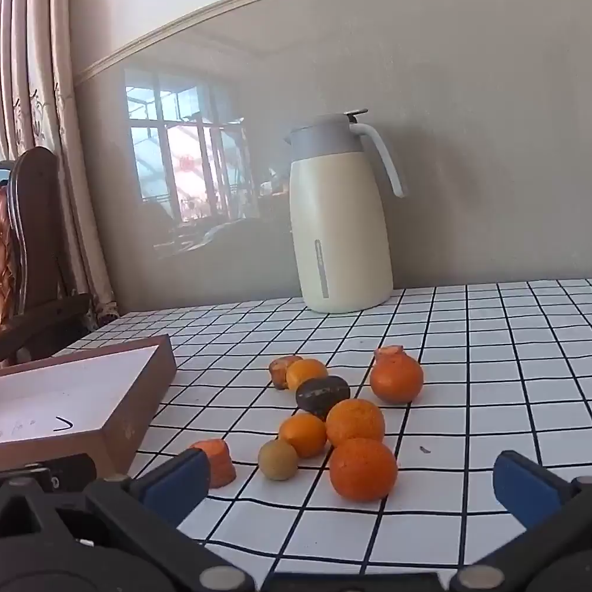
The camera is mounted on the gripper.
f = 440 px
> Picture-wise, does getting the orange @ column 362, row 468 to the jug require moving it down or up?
up
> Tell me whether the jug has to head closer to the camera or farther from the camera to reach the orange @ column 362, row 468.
closer
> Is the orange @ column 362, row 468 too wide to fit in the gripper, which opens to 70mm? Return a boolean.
False
